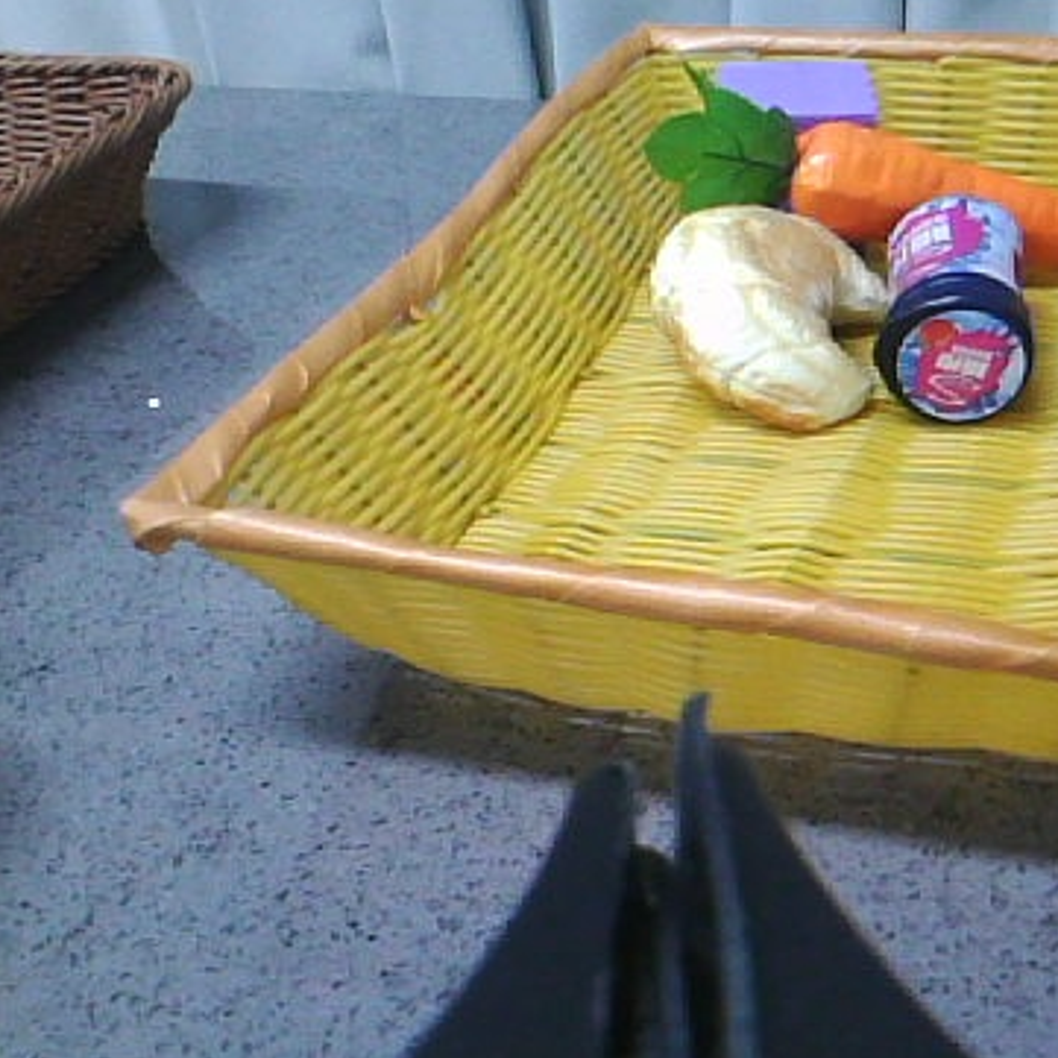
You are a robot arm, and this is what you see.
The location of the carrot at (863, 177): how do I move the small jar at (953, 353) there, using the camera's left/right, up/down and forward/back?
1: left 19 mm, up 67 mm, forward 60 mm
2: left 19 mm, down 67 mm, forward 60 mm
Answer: 1
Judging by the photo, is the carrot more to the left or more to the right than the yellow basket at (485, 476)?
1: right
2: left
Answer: 1
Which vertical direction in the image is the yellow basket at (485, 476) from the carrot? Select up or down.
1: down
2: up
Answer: 1
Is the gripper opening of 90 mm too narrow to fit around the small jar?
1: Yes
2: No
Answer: 2
